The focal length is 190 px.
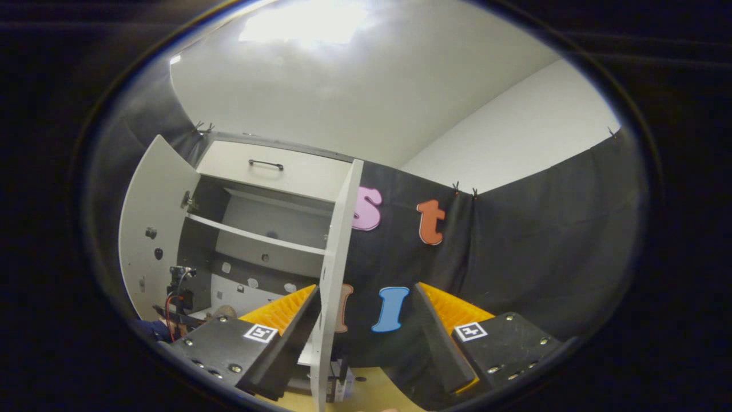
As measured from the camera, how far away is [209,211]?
49.0 centimetres

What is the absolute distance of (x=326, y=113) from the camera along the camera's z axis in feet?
5.76

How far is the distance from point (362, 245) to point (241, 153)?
61.9 centimetres

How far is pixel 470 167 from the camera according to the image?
129.4 centimetres

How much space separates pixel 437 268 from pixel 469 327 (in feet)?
2.66

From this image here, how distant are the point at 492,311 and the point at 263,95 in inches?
105.87

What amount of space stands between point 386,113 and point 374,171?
1.24m

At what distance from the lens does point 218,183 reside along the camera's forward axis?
45.1 cm

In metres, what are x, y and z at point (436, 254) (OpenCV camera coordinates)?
(0.335, 0.243, 0.809)

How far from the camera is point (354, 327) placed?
658mm

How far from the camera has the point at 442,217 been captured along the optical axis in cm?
87.2

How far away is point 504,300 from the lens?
0.52m

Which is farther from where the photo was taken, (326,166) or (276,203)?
(276,203)

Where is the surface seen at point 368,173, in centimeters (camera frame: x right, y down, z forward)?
(1.0, -21.1, 91.7)

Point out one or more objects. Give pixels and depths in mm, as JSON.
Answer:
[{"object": "dark handle", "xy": [266, 165], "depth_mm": 461}]

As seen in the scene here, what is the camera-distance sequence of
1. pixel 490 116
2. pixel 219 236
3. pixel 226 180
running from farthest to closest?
pixel 490 116 → pixel 219 236 → pixel 226 180

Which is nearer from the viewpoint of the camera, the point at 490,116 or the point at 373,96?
the point at 490,116

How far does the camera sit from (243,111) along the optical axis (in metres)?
1.59
